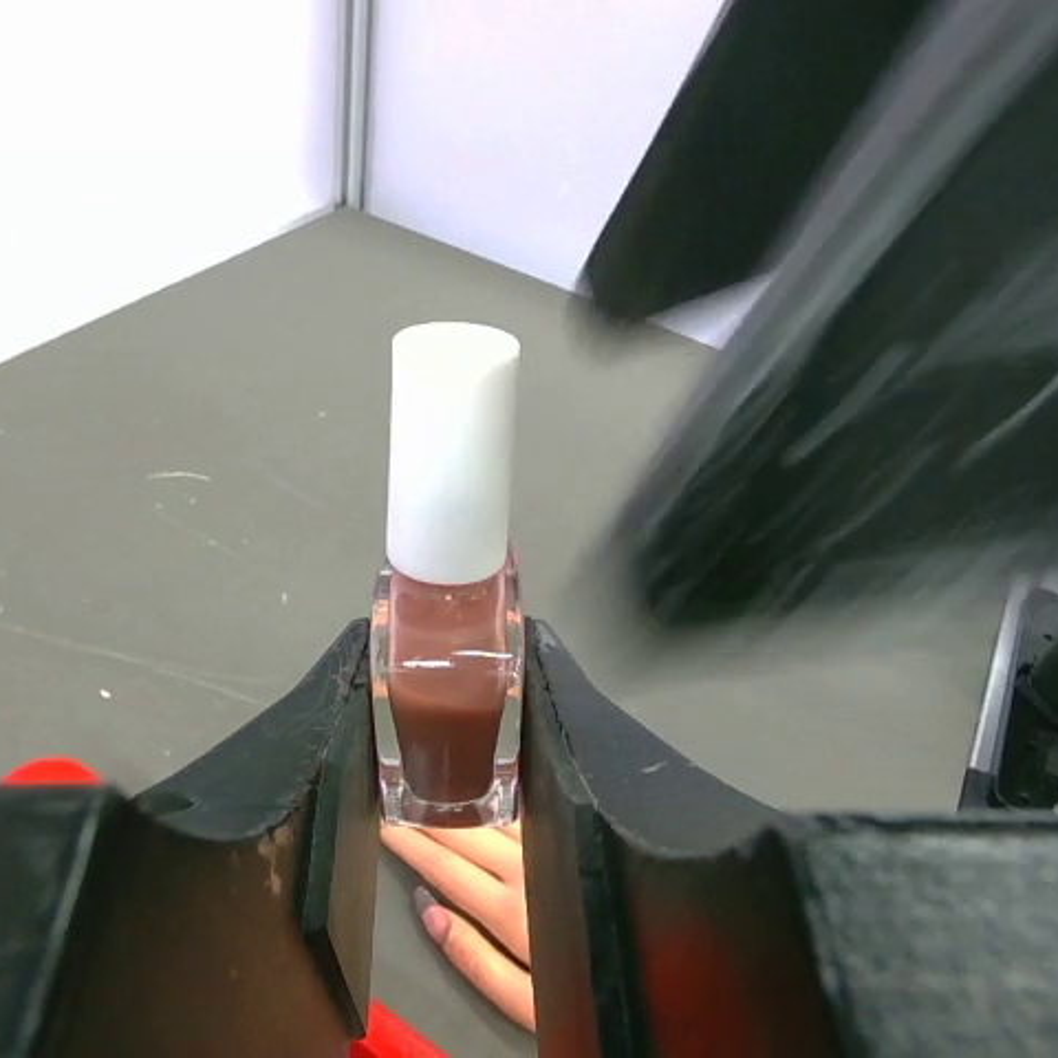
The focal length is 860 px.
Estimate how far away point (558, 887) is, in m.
0.080
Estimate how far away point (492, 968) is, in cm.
35.3
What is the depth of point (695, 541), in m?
0.072
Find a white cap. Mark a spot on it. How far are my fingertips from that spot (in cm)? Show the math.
Where the fingertips would meet: pixel (450, 641), depth ≈ 14.9 cm
White cap: pixel (450, 369), depth ≈ 9.8 cm
Forward = object depth − fingertip depth = 9.8 − 14.9 = -5.1 cm
Right of the fingertips ≈ 0.0 cm
Down from the fingertips ≈ -3.7 cm
Straight-line distance = √(forward² + right² + down²) = √((-5.1)² + 0.0² + (-3.7)²) = 6.3 cm
